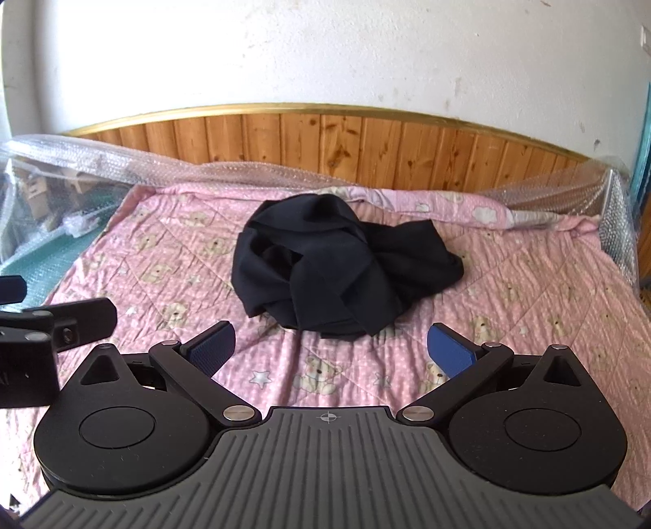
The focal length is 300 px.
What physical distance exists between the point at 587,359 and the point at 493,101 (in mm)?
584

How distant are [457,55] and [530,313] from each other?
0.561 metres

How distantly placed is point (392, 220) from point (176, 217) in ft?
1.810

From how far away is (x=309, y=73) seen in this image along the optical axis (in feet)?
1.778

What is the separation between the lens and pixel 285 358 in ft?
1.436

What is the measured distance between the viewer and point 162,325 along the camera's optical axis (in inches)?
18.50

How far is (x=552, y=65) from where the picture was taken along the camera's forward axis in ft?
1.461

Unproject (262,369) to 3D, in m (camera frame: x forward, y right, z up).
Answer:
(0.423, -0.107, -0.157)

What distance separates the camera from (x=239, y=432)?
51 millimetres

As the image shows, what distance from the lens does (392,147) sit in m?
0.631

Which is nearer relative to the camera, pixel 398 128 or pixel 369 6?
pixel 369 6

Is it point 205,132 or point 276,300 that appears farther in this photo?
point 205,132

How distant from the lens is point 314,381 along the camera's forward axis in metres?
0.420

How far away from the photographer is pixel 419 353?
0.465 m

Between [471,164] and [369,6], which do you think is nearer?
[369,6]

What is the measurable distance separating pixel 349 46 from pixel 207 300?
0.572m

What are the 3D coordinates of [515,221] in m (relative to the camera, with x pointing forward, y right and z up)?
(0.680, 0.467, 0.108)

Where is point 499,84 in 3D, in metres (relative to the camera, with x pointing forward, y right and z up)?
(0.509, 0.361, 0.392)

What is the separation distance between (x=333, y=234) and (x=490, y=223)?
1.445 ft

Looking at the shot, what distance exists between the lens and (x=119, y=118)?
59.3 cm

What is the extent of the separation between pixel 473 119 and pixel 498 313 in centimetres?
42.0
